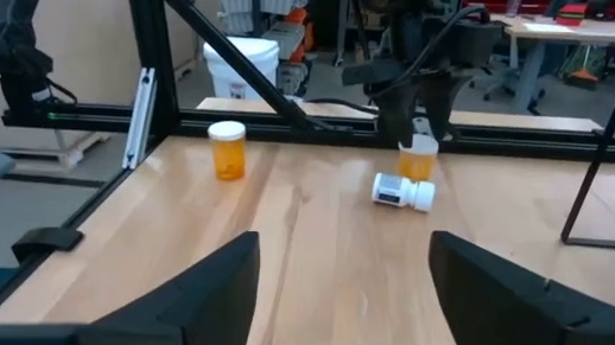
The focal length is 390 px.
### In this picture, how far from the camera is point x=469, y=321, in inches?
3.3

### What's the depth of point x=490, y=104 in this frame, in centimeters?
307.1

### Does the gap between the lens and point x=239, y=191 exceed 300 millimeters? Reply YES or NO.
YES

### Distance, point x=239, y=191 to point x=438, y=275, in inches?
15.7

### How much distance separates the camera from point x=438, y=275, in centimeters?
9.9

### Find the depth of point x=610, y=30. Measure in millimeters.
2092

